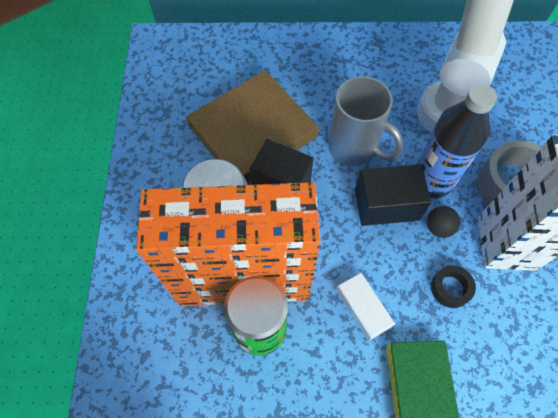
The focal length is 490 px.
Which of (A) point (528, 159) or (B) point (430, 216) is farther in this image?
(A) point (528, 159)

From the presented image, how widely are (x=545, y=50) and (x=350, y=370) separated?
611 mm

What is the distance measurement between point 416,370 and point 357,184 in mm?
250

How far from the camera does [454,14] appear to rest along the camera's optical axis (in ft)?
3.326

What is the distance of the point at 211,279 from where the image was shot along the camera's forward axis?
20.64 inches

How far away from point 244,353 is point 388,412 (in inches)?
7.22

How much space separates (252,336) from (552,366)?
37.7 centimetres

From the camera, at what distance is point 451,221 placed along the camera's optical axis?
2.068 ft

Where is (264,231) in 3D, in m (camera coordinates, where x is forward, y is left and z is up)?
(0.442, 0.013, -0.020)

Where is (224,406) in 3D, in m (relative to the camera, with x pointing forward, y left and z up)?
(0.576, 0.064, -0.233)

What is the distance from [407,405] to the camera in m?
0.549

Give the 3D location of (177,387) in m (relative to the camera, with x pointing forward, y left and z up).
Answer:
(0.585, 0.121, -0.214)

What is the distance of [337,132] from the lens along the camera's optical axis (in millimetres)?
663

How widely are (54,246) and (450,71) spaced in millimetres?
1140

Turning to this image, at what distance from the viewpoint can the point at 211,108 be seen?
2.367 ft

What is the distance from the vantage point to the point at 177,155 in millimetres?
721

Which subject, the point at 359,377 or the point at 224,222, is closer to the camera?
the point at 224,222

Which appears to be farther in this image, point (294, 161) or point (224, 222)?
point (294, 161)

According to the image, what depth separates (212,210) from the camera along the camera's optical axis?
1.480ft

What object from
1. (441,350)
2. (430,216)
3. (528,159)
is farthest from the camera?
(528,159)

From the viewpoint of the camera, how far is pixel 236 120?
713 millimetres

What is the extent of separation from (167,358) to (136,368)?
38mm

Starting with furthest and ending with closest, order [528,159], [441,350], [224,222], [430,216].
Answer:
[528,159] > [430,216] > [441,350] > [224,222]
